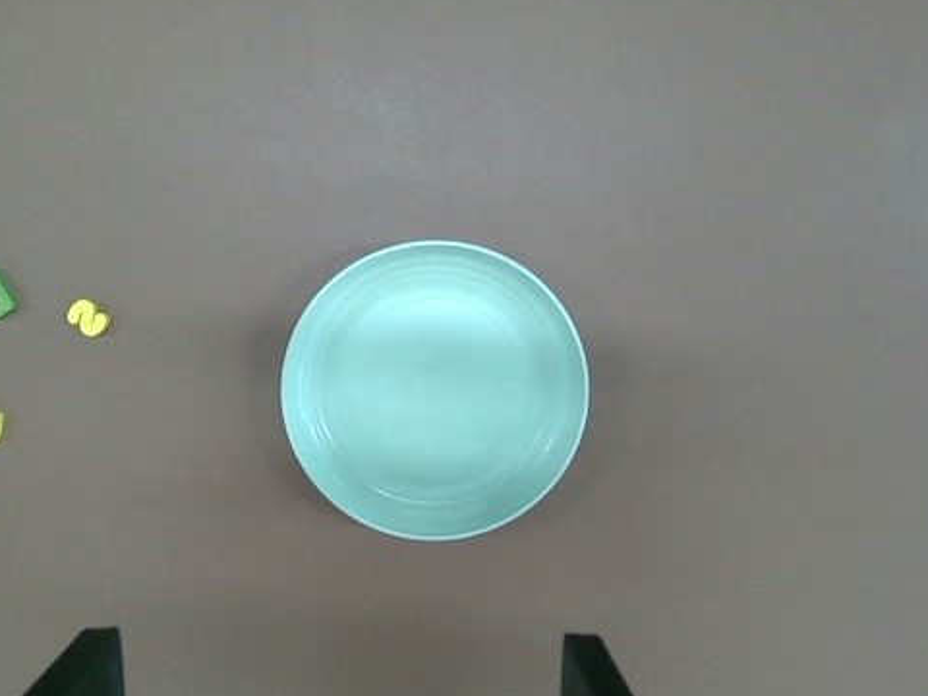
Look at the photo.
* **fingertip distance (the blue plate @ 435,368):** 34 cm
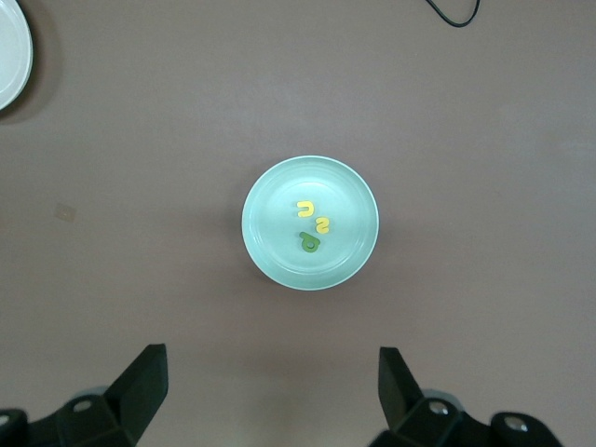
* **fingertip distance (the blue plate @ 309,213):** 38 cm
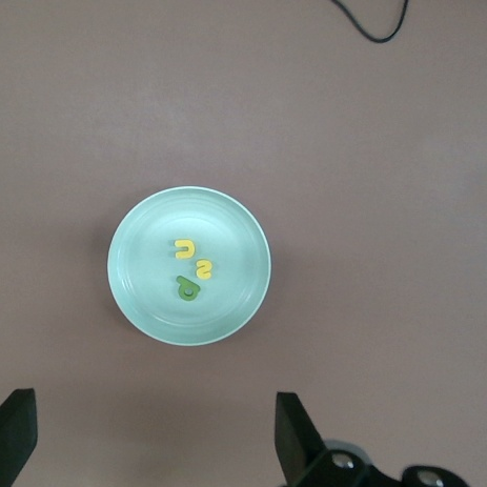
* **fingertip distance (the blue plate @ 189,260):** 35 cm
